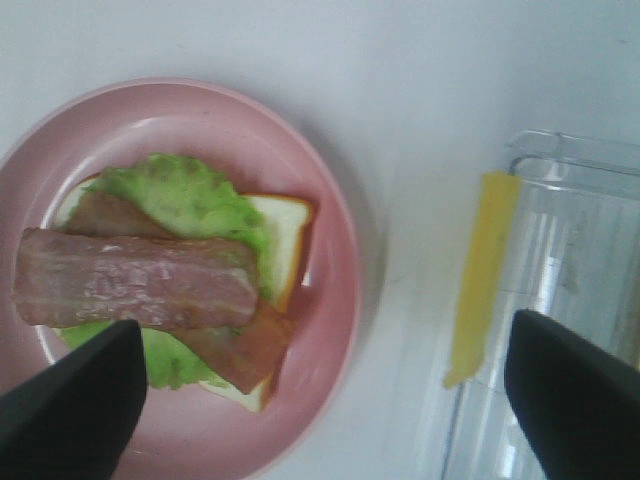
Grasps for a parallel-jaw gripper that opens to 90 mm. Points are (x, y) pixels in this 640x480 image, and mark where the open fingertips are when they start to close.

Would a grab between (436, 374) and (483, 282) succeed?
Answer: No

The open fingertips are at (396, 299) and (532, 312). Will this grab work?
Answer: Yes

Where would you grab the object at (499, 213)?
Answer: [[425, 263], [512, 281]]

